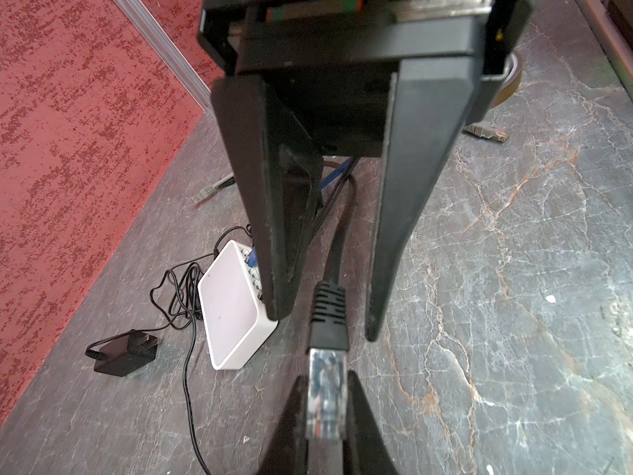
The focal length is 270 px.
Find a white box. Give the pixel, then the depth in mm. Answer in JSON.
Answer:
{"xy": [230, 313], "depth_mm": 253}

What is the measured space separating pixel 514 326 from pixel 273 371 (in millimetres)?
185

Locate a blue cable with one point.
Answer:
(251, 261)

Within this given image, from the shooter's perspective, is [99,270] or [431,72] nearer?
[431,72]

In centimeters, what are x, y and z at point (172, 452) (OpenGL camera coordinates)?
(-12.6, -17.6, -23.9)

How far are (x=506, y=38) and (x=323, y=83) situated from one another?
55 millimetres

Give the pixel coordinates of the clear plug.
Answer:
(325, 395)

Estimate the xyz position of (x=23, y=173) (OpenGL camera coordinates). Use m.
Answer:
(-0.462, 0.095, -0.435)

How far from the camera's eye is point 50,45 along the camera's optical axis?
1.551 ft

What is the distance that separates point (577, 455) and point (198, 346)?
302 mm

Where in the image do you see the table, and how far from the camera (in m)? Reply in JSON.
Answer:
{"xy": [523, 288], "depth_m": 0.177}

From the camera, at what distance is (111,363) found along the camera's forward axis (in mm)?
293

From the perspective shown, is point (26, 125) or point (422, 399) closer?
point (422, 399)

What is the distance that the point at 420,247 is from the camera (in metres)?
0.228

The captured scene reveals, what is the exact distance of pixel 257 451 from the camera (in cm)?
20.6

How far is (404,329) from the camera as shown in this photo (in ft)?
0.658

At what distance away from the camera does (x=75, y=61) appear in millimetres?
502

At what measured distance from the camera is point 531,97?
253mm

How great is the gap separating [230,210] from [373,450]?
37.4cm

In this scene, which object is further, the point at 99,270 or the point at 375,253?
the point at 99,270

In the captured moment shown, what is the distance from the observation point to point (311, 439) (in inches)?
2.59
